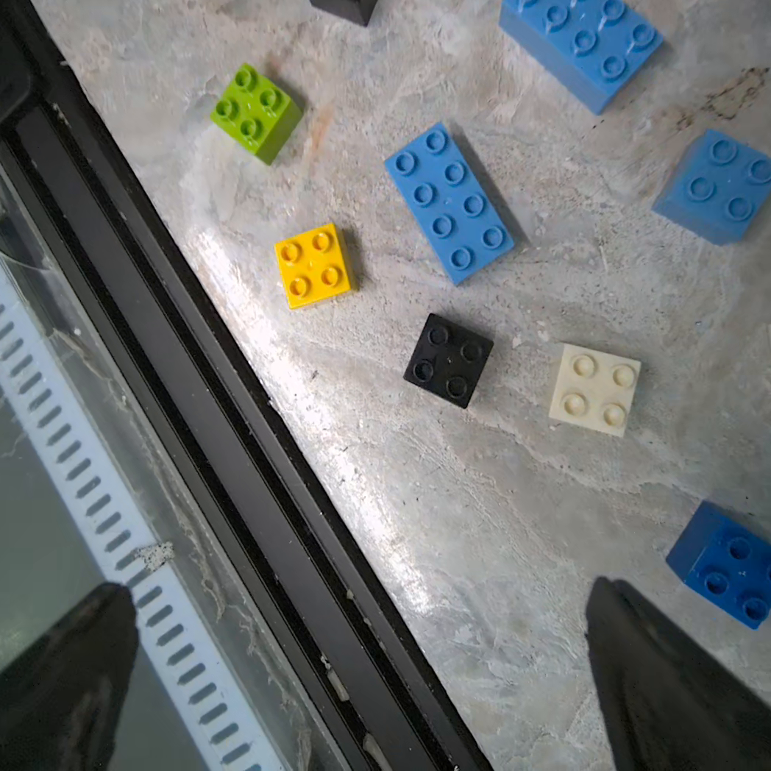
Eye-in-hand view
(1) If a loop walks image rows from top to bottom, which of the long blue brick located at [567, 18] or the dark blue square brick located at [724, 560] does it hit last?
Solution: the dark blue square brick
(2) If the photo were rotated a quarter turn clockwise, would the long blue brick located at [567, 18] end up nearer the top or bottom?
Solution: bottom
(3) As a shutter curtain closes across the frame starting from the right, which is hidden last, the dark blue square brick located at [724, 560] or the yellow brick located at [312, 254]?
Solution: the yellow brick
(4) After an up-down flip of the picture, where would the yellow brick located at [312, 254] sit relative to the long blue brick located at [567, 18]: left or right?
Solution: left
